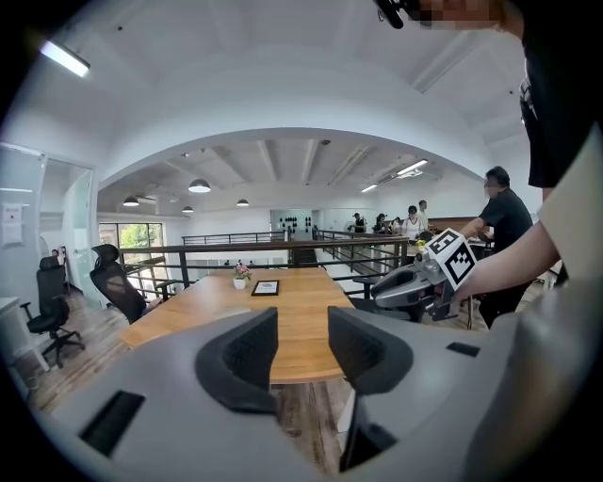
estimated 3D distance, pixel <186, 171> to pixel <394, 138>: 5883 millimetres
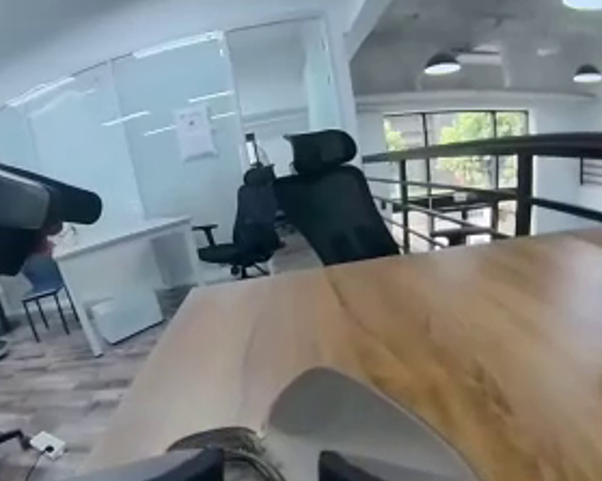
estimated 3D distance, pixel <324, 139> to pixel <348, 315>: 1081 millimetres
